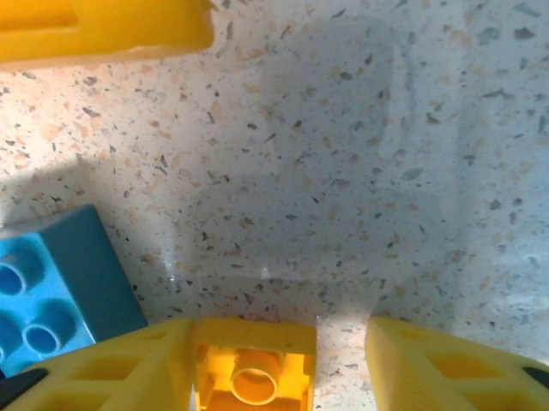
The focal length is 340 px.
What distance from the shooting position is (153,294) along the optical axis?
3.85 inches

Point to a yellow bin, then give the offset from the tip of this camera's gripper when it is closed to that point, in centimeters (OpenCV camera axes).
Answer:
[104, 26], offset (-2.4, -5.9, -4.9)

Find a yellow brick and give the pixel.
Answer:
(253,372)

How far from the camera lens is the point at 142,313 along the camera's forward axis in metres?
0.100

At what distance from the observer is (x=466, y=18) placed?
6.7 centimetres

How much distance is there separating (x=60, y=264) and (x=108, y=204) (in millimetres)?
20

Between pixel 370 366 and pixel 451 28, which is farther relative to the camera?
pixel 370 366

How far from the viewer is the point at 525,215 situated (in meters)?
0.078

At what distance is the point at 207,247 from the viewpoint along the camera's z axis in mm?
91

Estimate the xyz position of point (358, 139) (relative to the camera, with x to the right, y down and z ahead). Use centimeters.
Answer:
(1.9, -1.6, 7.7)

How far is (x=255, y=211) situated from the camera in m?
0.086

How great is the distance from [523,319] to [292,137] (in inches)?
3.00

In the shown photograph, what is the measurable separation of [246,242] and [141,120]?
40 millimetres

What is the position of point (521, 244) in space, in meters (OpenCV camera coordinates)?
(0.059, 0.009, 0.080)

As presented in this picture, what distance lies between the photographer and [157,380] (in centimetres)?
6.5

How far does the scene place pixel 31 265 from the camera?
0.242 feet

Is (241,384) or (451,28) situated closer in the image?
(451,28)
